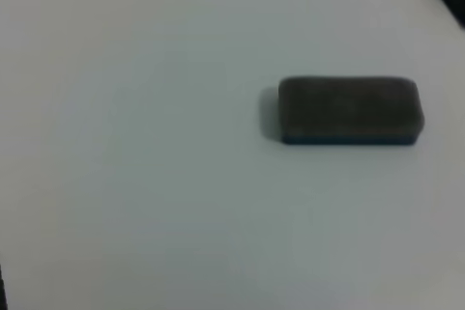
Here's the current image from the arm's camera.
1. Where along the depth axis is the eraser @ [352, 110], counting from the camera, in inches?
The camera is 18.2 inches from the eraser @ [352, 110].
